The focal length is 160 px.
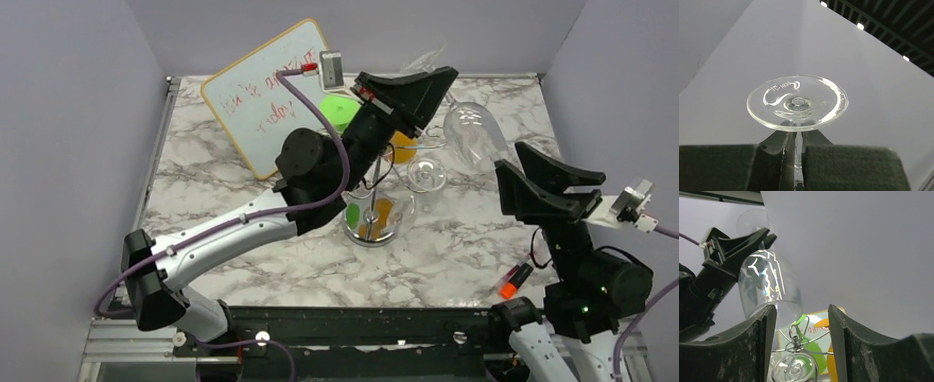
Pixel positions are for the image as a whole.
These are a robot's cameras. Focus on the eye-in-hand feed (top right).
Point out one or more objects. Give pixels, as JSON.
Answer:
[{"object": "wine glass", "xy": [797, 101]}]

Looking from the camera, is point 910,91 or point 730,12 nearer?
point 910,91

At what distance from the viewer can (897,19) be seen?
91.75 inches

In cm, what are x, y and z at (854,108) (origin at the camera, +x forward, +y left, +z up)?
(61.4, -18.4, -4.3)

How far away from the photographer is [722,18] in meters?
0.647

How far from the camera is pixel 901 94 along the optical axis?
1.958 feet

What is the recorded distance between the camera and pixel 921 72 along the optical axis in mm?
597

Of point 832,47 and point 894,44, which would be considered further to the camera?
point 894,44

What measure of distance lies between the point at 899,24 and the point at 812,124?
290.8 centimetres

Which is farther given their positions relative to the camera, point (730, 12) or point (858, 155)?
point (730, 12)

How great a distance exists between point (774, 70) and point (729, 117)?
0.285m

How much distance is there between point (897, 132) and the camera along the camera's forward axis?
1.938 ft

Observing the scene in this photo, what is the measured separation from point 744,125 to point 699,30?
1.362 ft

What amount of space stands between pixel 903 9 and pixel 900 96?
85.30 inches

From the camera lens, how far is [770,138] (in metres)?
0.089

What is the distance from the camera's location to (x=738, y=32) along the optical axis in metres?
0.699

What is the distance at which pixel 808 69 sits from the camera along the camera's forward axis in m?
0.646

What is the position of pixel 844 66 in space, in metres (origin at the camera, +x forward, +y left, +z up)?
(0.629, -0.146, 0.126)
